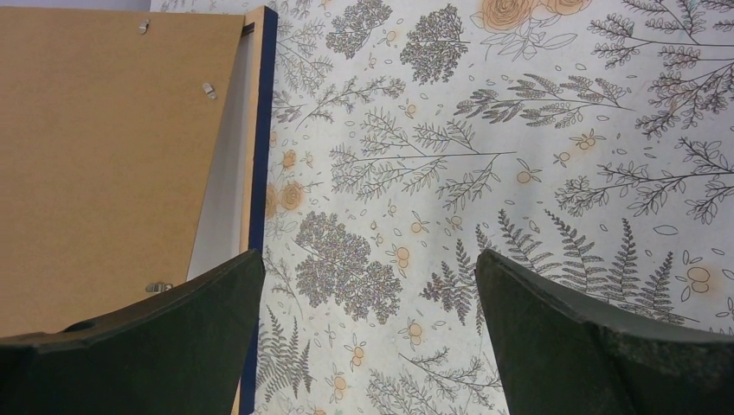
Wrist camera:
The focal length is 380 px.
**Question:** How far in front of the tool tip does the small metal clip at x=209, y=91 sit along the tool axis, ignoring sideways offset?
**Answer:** 0.267 metres.

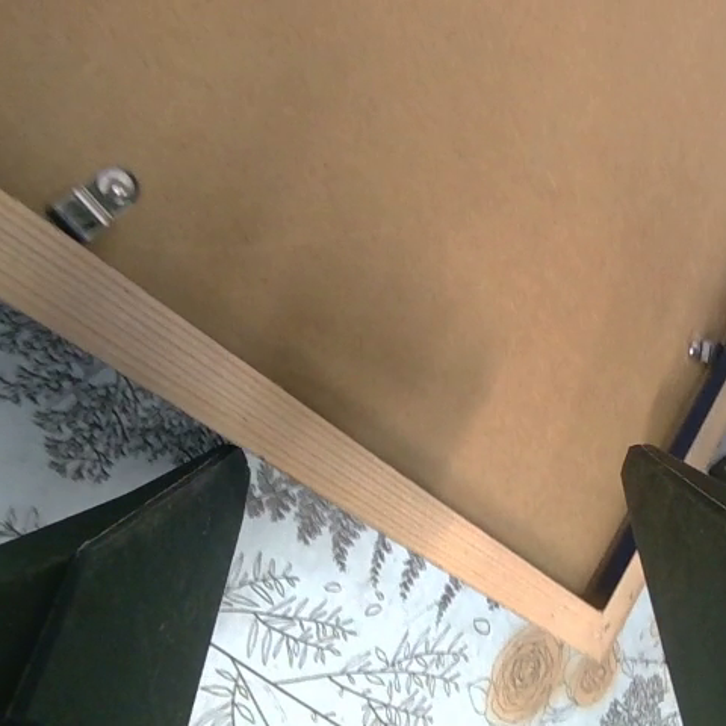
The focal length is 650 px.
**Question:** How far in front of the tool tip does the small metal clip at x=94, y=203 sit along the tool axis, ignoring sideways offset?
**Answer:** 0.018 metres.

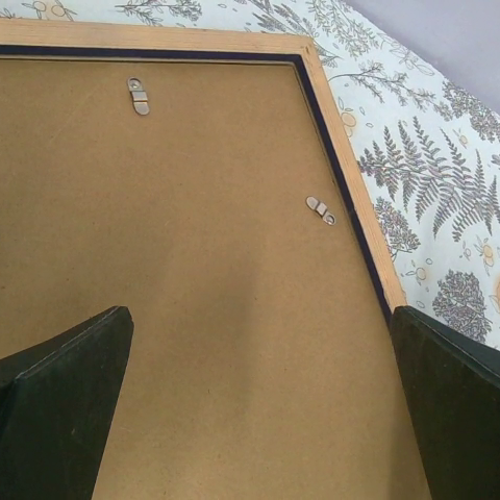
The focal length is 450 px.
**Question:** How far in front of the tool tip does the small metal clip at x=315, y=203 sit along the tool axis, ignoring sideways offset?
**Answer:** 0.121 metres.

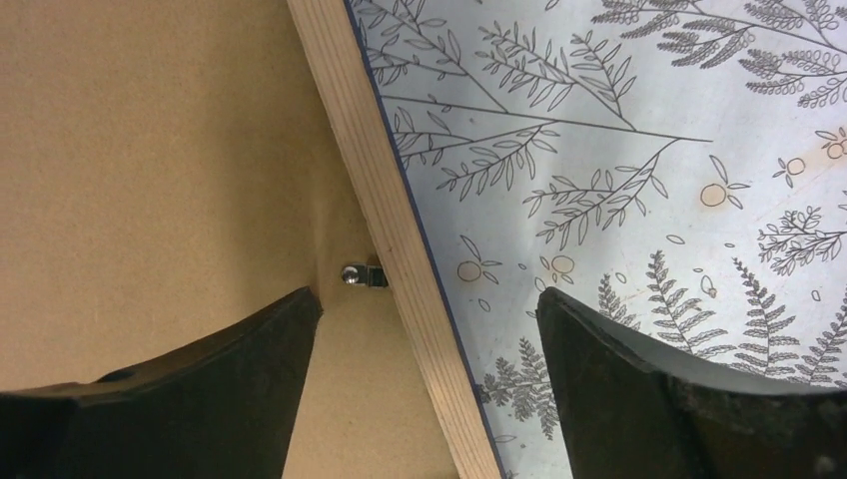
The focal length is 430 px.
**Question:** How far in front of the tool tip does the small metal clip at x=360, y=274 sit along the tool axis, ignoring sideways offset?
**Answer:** 0.009 metres.

